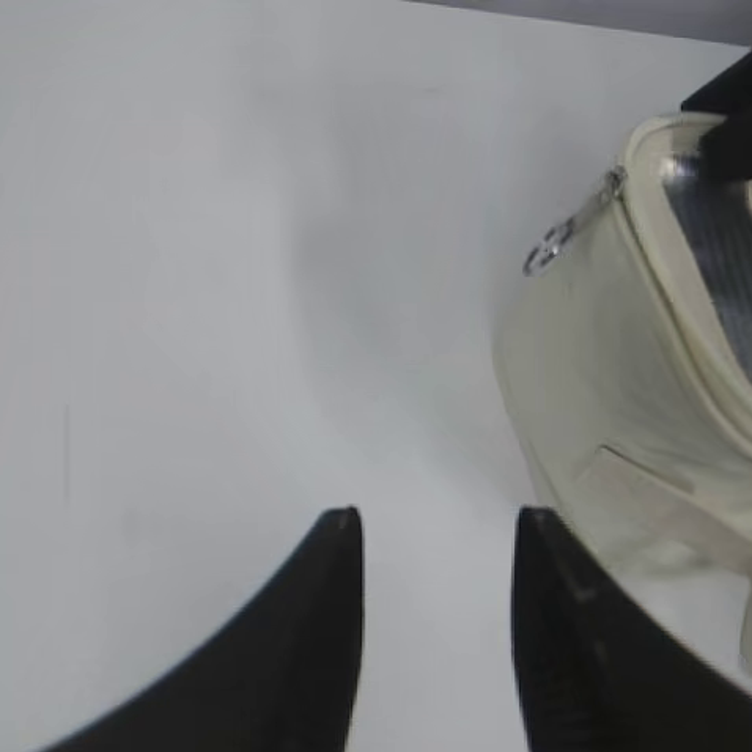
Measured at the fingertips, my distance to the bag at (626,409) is seventeen centimetres.
